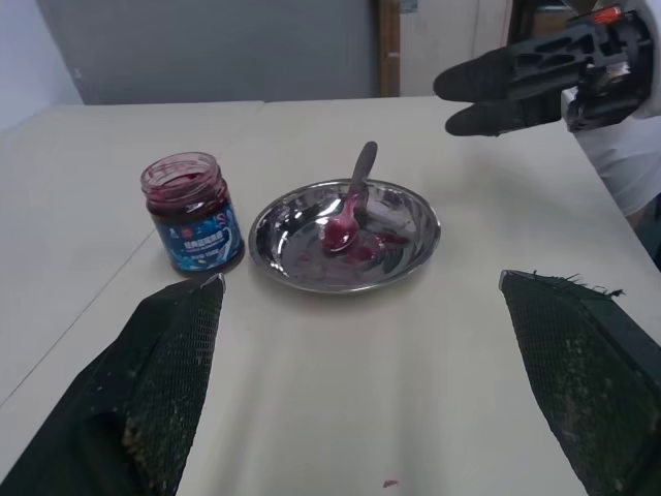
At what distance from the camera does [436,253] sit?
308 millimetres

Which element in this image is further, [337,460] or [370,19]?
[370,19]

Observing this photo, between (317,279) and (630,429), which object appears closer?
(630,429)

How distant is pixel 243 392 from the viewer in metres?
0.23

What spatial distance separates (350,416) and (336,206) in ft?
0.62

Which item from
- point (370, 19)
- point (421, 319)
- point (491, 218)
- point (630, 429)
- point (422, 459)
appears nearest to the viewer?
point (630, 429)

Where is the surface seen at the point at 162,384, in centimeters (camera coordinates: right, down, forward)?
(-2.7, 2.2, 6.6)

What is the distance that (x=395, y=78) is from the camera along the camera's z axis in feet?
2.84

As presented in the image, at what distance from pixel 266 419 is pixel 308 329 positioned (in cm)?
6.4

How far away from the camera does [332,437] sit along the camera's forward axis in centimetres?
20.7

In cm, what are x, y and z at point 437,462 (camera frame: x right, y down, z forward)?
(5.1, 10.1, 19.3)

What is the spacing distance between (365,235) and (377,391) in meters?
0.14

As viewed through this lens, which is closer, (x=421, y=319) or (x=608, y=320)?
(x=608, y=320)

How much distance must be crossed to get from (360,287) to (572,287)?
191 millimetres

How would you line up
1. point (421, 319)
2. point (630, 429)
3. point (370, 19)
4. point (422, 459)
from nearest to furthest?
1. point (630, 429)
2. point (422, 459)
3. point (421, 319)
4. point (370, 19)

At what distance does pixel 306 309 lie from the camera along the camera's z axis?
27.8 centimetres

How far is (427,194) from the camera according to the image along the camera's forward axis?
0.37 metres

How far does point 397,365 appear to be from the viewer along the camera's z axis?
23.8 cm

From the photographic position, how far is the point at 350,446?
7.98 inches

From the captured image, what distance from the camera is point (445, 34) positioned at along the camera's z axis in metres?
0.86

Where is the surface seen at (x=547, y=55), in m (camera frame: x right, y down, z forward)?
(0.116, -0.104, 0.213)

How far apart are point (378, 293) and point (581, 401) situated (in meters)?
0.21

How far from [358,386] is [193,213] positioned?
6.38 inches
